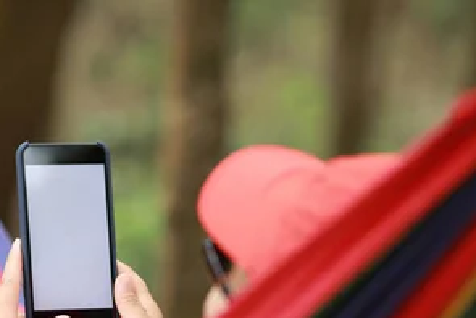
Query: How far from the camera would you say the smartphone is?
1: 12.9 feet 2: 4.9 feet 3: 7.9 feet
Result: 2: 4.9 feet
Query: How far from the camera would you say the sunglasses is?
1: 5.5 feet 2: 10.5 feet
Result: 1: 5.5 feet
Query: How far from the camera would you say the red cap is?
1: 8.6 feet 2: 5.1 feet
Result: 2: 5.1 feet
